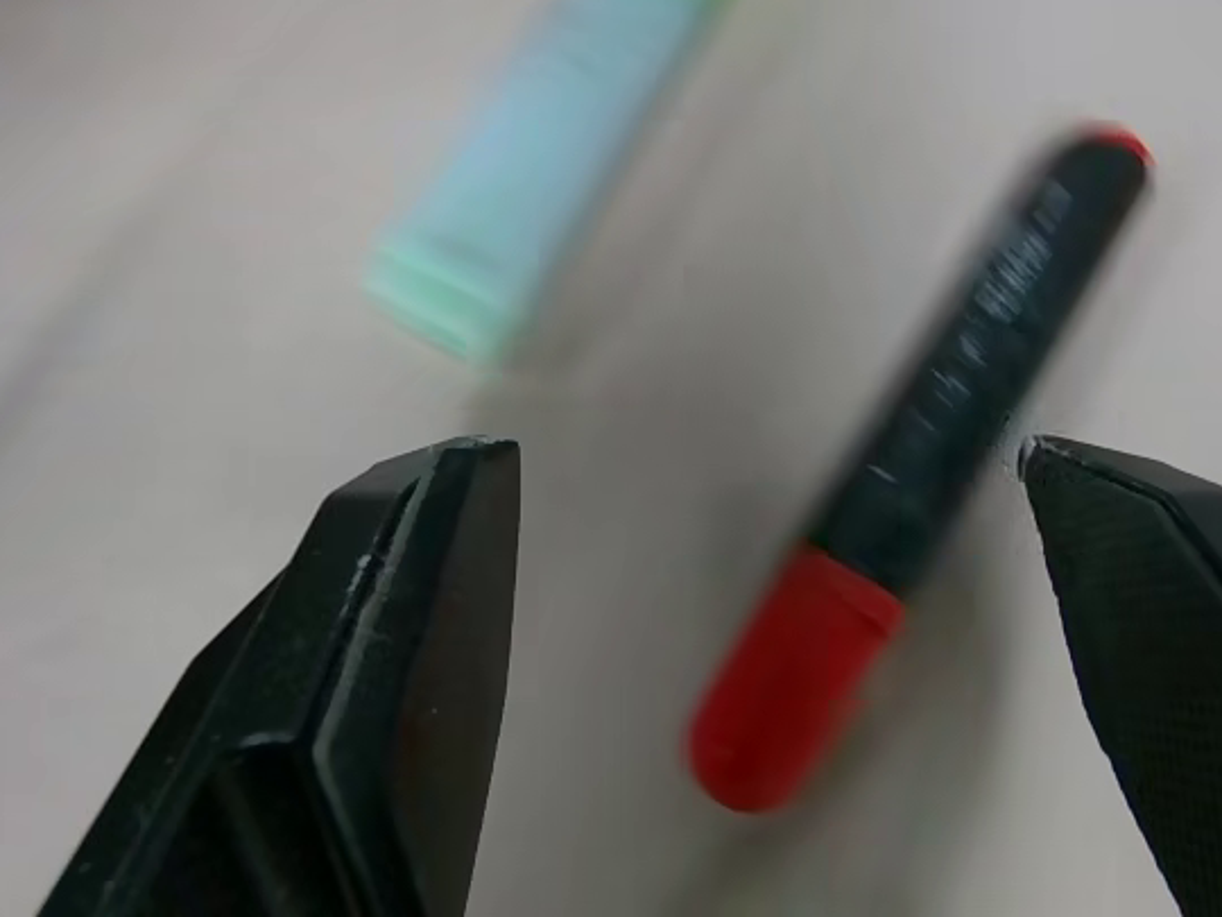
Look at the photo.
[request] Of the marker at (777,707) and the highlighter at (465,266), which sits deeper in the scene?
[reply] highlighter
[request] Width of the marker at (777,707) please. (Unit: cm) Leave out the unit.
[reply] 1.6
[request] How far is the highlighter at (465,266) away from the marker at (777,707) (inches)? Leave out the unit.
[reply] 3.2
